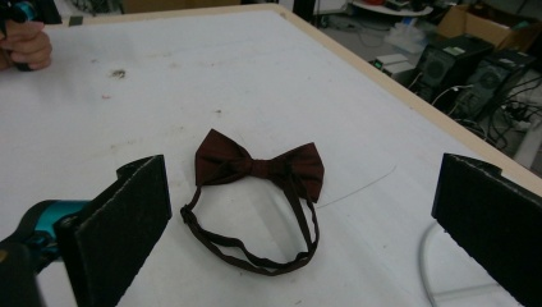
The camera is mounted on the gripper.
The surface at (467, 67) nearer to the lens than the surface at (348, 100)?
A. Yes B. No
B. No
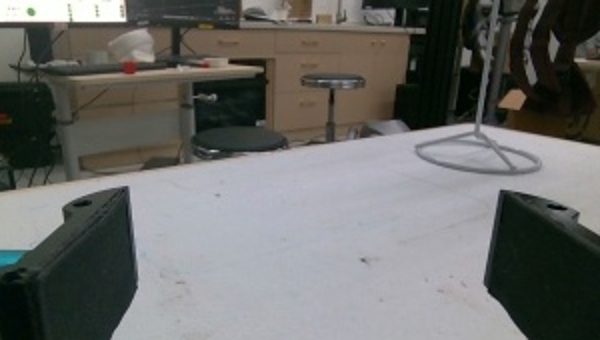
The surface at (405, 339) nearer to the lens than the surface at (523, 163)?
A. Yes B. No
A. Yes
